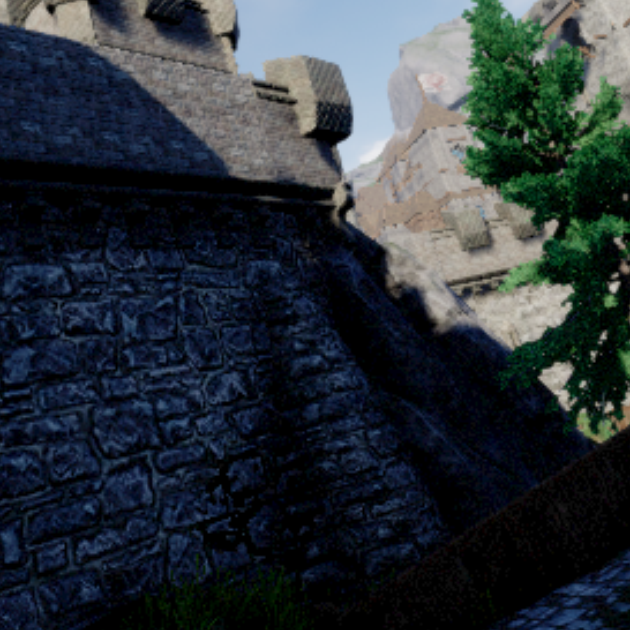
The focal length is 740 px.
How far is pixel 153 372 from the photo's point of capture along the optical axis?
40.1ft

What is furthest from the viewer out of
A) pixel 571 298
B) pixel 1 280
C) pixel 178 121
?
pixel 571 298

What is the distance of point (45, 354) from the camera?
1091cm

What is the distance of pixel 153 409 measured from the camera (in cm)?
1205

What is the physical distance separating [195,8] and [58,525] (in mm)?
16444

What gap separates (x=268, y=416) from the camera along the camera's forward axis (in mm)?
13809

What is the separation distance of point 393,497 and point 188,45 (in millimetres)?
14218

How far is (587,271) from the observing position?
14234 mm

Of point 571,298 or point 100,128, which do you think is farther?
point 571,298

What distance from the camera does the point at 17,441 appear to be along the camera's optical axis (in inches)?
405

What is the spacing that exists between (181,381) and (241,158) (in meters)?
4.76

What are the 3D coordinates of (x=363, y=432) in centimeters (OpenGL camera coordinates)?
(80, -198, -1372)

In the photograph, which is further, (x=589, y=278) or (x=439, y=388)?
(x=439, y=388)

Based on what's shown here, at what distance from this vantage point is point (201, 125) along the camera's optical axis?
552 inches

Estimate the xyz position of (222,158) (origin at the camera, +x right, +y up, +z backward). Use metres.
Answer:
(-1.86, 3.14, -14.18)

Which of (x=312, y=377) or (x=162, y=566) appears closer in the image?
(x=162, y=566)

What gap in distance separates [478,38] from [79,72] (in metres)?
8.39

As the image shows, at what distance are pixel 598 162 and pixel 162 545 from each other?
32.5 feet

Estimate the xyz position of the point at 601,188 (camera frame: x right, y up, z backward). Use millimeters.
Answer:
(5381, 2498, -14258)

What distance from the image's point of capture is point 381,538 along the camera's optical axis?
1308cm

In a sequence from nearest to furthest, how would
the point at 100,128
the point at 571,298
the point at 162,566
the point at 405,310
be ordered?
the point at 162,566 → the point at 100,128 → the point at 571,298 → the point at 405,310

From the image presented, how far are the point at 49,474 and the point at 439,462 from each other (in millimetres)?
7053

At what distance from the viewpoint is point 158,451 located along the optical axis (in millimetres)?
11901
